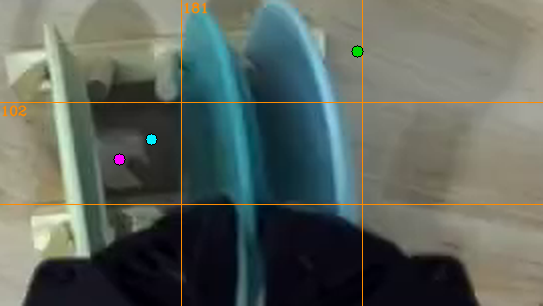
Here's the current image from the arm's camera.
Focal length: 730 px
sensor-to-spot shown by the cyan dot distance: 0.310 m
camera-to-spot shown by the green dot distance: 0.313 m
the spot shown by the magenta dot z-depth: 0.310 m
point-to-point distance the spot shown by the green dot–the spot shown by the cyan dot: 0.095 m
